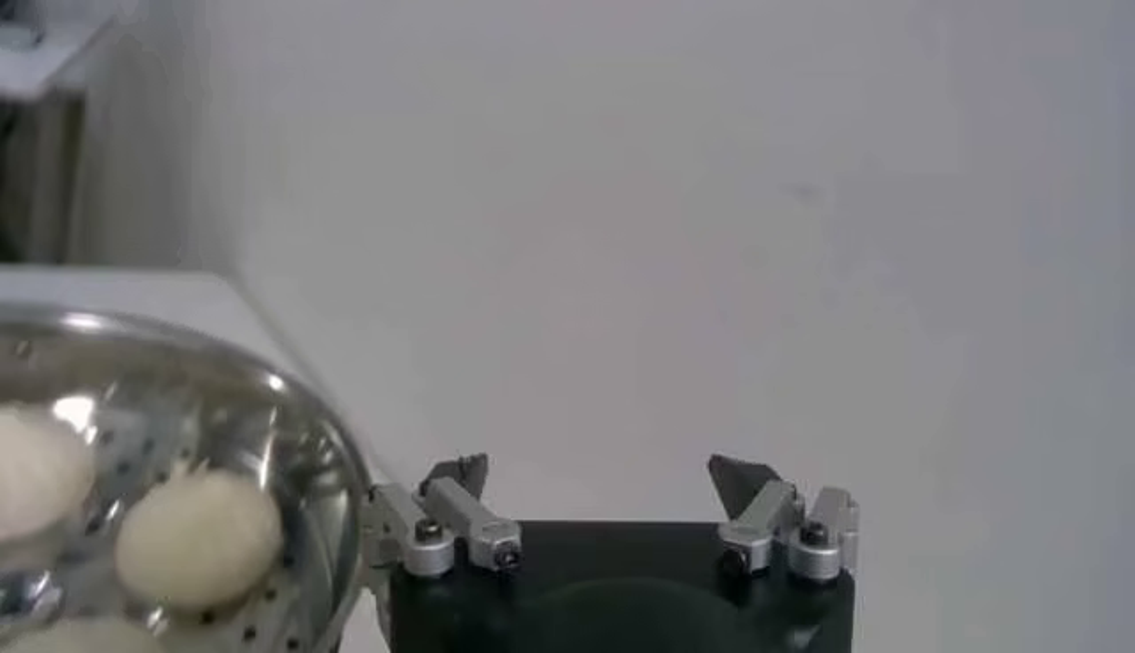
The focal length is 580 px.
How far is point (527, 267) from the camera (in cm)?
51.9
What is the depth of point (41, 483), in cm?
30.9
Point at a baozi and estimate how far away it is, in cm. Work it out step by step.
Position in the image: (201, 534)
Endpoints: (148, 491), (248, 590)
Apparent size = √((248 - 148)² + (590 - 491)²) = 141 px
Real size ≈ 8.0 cm
Distance from the camera = focal length · real size / apparent size = 580 · 8.0 / 141 = 32.9 cm
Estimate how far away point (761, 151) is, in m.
0.370
